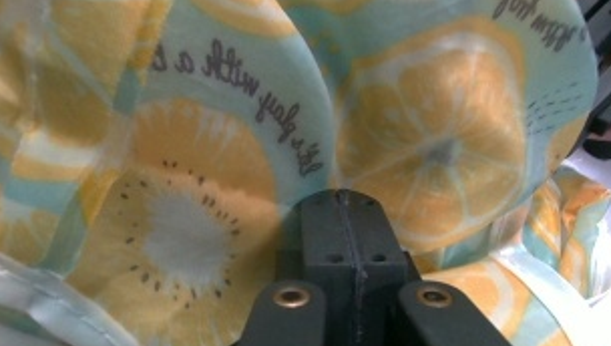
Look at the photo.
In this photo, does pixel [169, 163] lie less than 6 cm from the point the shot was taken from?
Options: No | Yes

No

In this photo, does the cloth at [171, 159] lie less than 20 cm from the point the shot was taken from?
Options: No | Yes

Yes

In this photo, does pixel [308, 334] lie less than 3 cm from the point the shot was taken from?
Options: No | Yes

No

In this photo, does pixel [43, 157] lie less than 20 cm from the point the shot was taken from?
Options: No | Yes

Yes

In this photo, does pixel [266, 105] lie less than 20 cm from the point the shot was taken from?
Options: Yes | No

Yes

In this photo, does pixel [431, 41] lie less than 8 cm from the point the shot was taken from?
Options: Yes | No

No

